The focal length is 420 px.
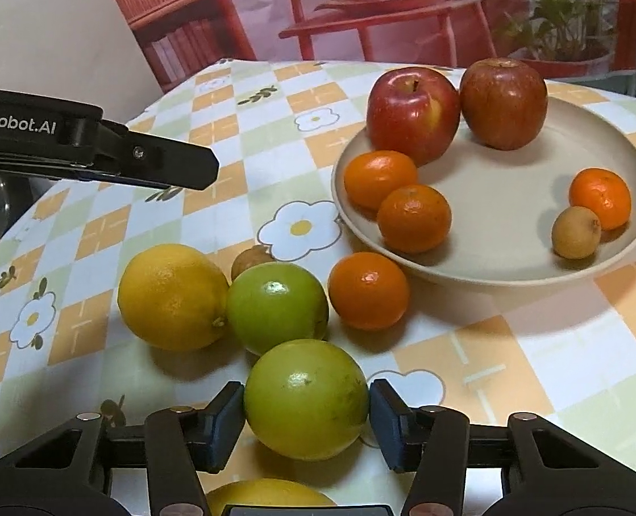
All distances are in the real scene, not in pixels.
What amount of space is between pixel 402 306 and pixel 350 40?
797 mm

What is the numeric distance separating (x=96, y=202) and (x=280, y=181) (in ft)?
0.698

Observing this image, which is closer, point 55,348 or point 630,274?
point 630,274

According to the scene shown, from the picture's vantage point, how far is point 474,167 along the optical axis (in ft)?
0.857

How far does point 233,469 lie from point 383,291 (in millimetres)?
103

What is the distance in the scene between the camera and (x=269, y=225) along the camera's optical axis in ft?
0.923

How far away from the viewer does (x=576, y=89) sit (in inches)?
12.67

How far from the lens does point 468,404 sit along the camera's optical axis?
0.162m

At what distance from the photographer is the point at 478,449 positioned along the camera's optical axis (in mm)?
84

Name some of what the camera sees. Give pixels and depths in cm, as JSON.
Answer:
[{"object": "lemon", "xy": [173, 296], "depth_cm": 19.1}, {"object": "beige plate", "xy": [634, 166], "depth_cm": 20.1}]

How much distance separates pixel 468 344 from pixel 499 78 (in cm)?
17.0

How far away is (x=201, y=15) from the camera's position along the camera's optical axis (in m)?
0.728

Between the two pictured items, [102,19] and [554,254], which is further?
[102,19]

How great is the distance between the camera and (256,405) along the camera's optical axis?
5.02 inches

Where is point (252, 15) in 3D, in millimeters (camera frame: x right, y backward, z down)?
(-128, -749, -491)

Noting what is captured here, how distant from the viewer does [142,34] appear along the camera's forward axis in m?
0.728

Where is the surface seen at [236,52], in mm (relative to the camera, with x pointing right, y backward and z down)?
(-165, -797, -429)

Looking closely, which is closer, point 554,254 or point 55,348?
point 554,254
